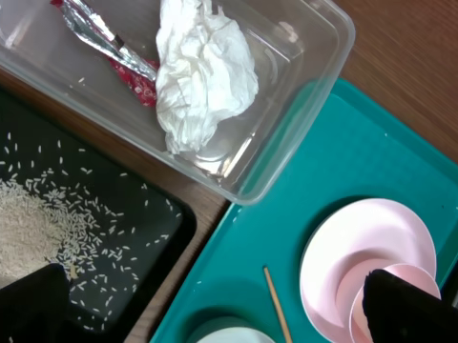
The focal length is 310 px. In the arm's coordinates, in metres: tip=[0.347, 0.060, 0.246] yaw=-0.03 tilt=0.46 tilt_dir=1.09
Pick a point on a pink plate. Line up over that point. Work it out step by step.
Pink plate: pixel (374, 230)
Where the gripper would land: (169, 192)
Offset right in the picture ≈ 0.254 m
Offset up in the picture ≈ -0.049 m
Picture right, in the arm's axes = (cos(yaw), sin(yaw)) = (cos(-0.03), sin(-0.03)) = (1.000, -0.030)
Picture up, in the arm's axes = (-sin(yaw), cos(yaw)) = (0.030, 1.000)
Move = offset right * picture right + offset up * picture up = 0.254 * (1.000, -0.030) + (-0.049) * (0.030, 1.000) = (0.253, -0.057) m
New position = tip + move = (0.347, 0.060) + (0.253, -0.057) = (0.600, 0.003) m
Length of the move = sqrt(0.253^2 + (-0.057)^2) = 0.259 m
Already lined up (within 0.02 m)? 0.259 >= 0.02, so no
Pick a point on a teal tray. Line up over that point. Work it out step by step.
Teal tray: pixel (364, 158)
Where the gripper would land: (169, 192)
Offset right in the picture ≈ 0.241 m
Offset up in the picture ≈ 0.039 m
Picture right, in the arm's axes = (cos(yaw), sin(yaw)) = (cos(-0.03), sin(-0.03)) = (1.000, -0.030)
Picture up, in the arm's axes = (-sin(yaw), cos(yaw)) = (0.030, 1.000)
Move = offset right * picture right + offset up * picture up = 0.241 * (1.000, -0.030) + 0.039 * (0.030, 1.000) = (0.242, 0.032) m
New position = tip + move = (0.347, 0.060) + (0.242, 0.032) = (0.589, 0.092) m
Length of the move = sqrt(0.242^2 + 0.032^2) = 0.244 m
Already lined up (within 0.02 m)? 0.244 >= 0.02, so no
